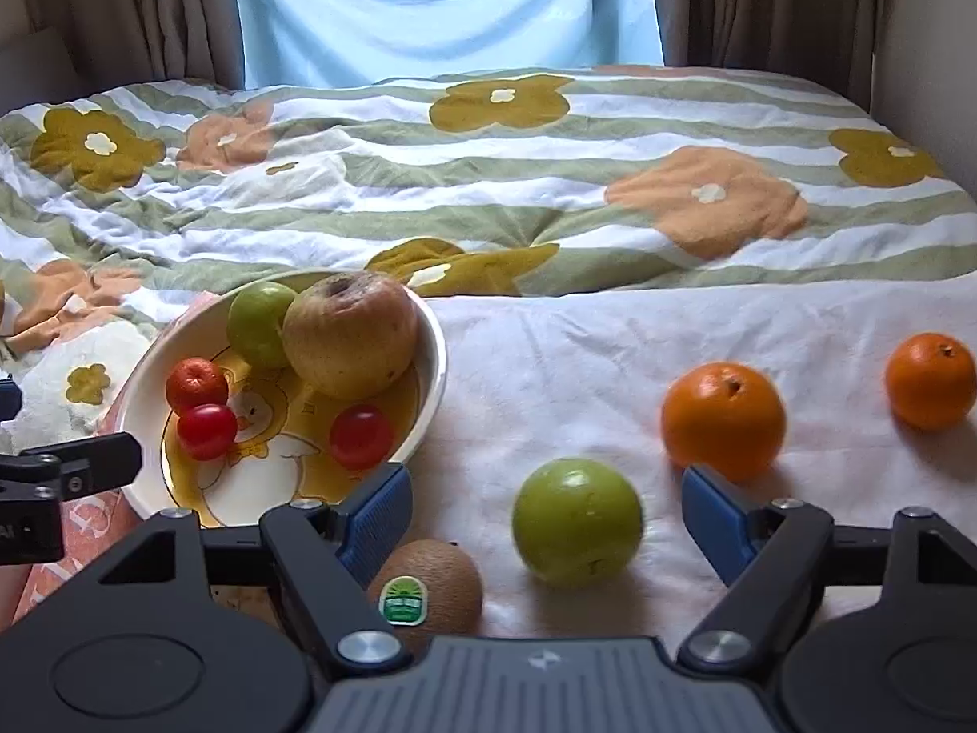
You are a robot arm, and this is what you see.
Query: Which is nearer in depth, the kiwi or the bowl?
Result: kiwi
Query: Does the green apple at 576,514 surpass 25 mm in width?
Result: Yes
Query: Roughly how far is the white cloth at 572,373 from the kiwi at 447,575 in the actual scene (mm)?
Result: 146
